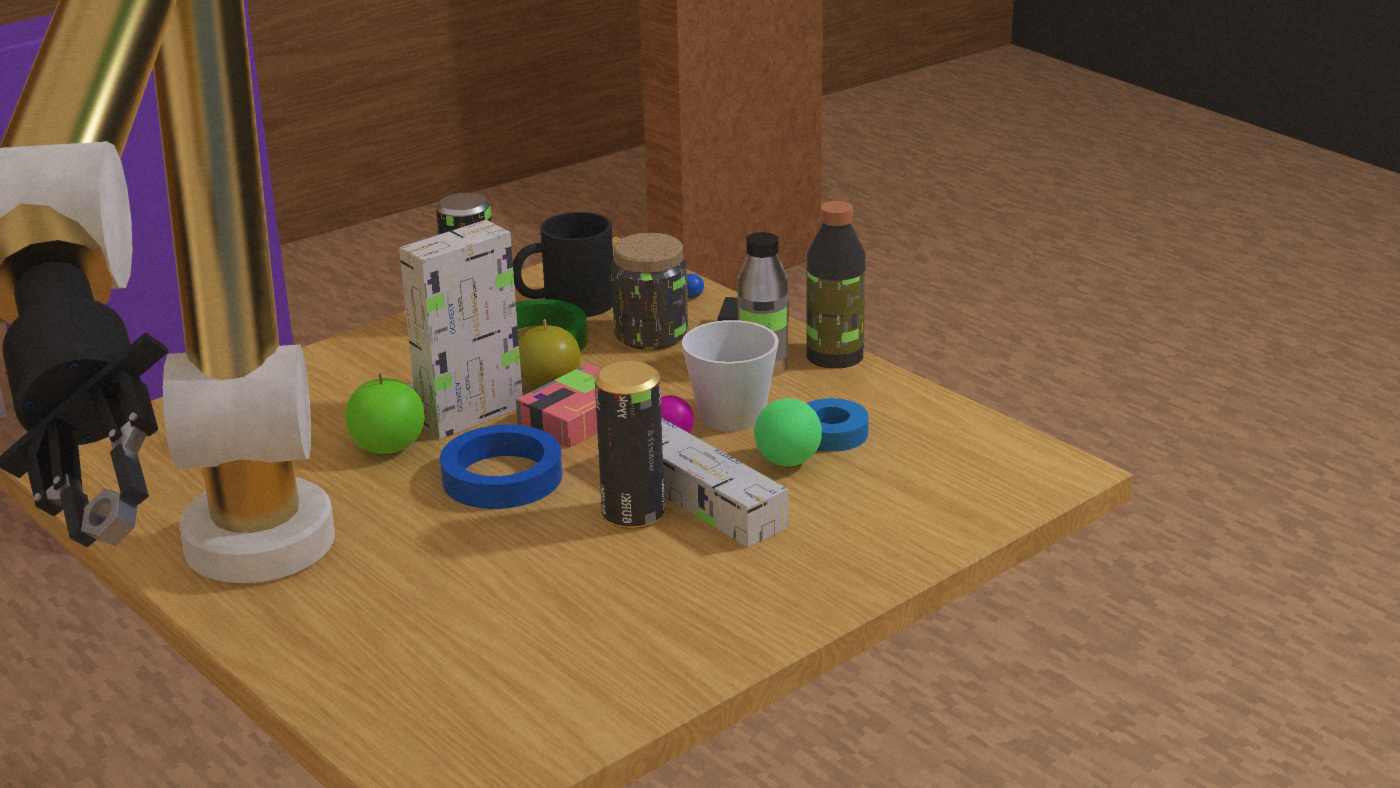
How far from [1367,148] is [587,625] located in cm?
357.0

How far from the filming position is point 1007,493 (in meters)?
1.632

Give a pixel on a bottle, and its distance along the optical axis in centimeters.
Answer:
(765, 292), 178.7 centimeters

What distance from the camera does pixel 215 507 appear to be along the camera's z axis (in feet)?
5.039

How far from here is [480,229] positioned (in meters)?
1.708

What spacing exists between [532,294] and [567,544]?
1.447 feet

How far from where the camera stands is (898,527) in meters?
1.588

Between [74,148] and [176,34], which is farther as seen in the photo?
[176,34]

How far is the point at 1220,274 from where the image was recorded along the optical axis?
401.5cm

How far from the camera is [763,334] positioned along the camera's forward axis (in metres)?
1.753

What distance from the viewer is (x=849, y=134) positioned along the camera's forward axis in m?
4.798

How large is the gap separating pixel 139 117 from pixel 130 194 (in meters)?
0.122

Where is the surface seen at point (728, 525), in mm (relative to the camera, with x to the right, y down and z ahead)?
(23, 108, 1575)

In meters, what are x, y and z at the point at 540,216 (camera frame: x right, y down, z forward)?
(-0.364, -0.405, 4.374)

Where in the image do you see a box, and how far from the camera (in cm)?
(462, 326), 170.6 cm

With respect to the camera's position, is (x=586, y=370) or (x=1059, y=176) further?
(x=1059, y=176)

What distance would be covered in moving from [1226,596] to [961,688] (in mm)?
490

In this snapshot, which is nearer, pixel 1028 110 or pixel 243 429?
pixel 243 429

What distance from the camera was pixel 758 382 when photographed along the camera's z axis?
5.623 feet
